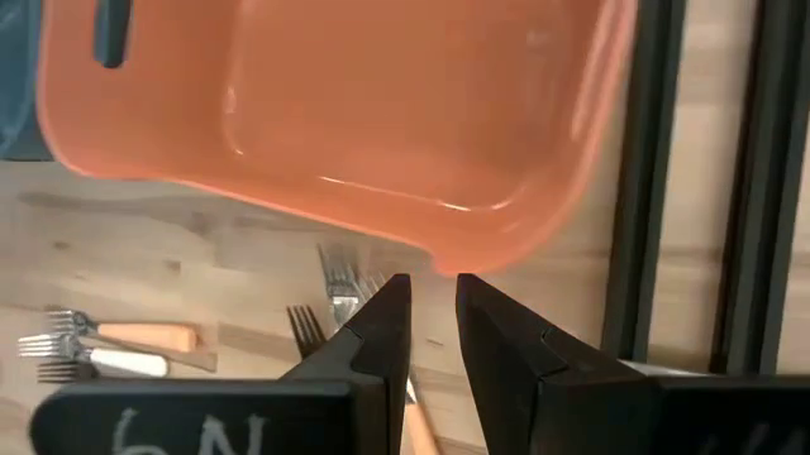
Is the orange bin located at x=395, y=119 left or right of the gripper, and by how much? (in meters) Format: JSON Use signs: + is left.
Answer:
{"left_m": 0.016}
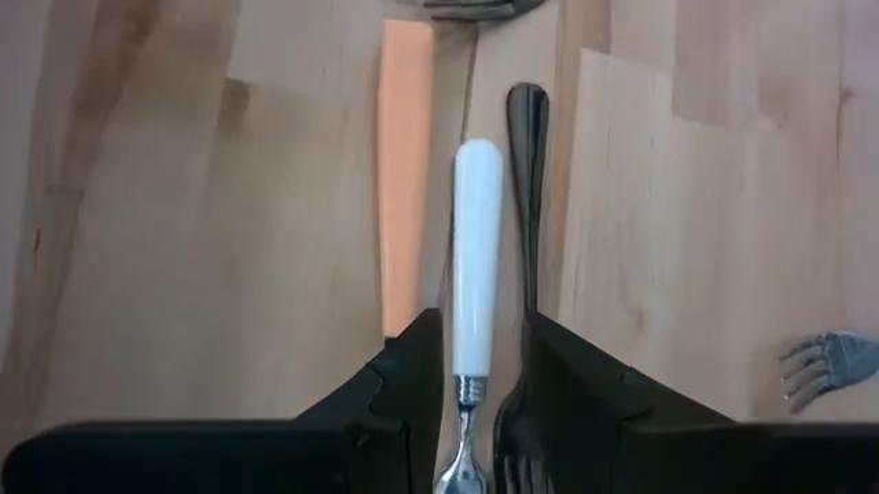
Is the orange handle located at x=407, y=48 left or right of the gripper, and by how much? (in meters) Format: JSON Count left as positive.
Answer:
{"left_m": 0.023}
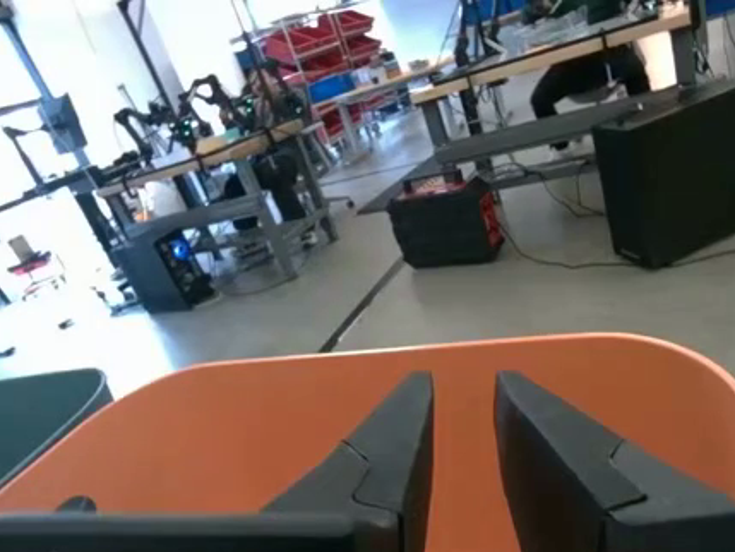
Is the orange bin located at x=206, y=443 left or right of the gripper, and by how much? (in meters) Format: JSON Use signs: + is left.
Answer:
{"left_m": 0.124}
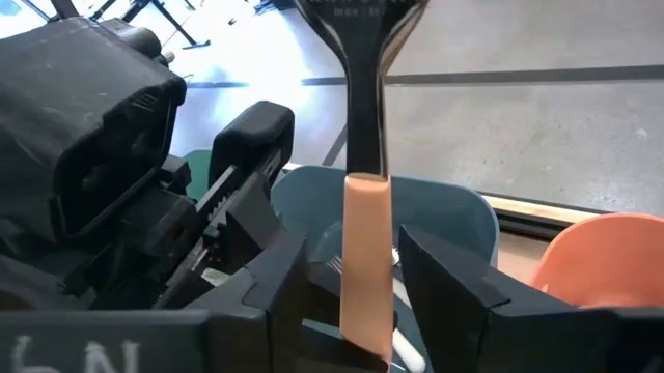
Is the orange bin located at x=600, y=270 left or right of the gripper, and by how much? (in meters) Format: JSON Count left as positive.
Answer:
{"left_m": -0.207}
